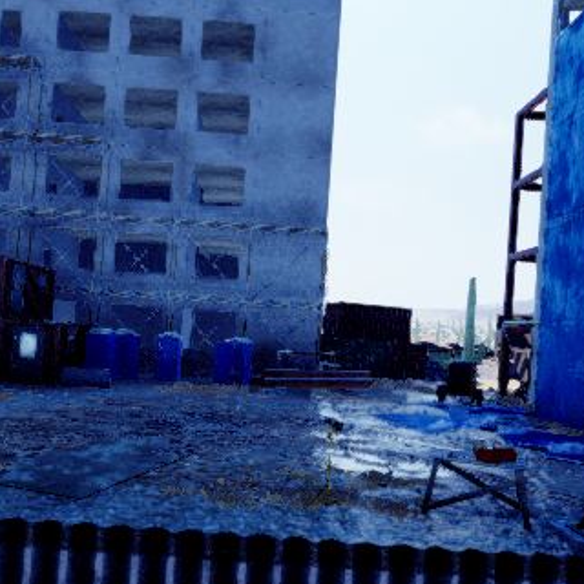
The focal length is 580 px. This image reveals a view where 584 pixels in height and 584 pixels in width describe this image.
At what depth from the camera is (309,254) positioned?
32.4 meters

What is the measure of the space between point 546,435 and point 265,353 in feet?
54.1

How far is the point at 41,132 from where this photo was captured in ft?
105

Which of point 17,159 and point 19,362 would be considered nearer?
point 19,362

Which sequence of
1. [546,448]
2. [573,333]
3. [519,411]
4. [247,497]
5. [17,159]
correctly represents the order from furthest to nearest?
1. [17,159]
2. [519,411]
3. [573,333]
4. [546,448]
5. [247,497]

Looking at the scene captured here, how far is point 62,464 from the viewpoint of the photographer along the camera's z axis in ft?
36.0

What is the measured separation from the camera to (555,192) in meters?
24.6

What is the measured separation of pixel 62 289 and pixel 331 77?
731 inches

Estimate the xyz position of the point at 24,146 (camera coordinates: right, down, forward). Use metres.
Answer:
(-14.02, -7.47, 30.11)

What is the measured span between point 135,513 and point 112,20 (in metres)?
31.1

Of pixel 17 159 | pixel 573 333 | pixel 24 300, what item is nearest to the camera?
pixel 573 333

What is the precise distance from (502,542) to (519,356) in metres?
35.3

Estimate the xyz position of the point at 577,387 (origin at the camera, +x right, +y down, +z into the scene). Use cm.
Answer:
(1029, 356, 2166)

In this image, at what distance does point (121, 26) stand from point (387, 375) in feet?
86.6

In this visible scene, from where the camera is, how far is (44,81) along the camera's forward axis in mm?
32149

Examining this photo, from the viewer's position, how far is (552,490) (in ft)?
40.2

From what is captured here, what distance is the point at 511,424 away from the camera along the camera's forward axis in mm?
21589

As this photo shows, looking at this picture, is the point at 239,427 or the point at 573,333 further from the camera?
the point at 573,333

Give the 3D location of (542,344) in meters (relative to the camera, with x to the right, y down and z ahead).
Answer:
(10.23, 2.23, 24.53)

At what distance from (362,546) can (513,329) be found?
25926 millimetres

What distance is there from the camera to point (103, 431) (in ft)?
49.0

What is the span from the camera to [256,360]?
3184 centimetres

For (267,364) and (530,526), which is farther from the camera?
(267,364)
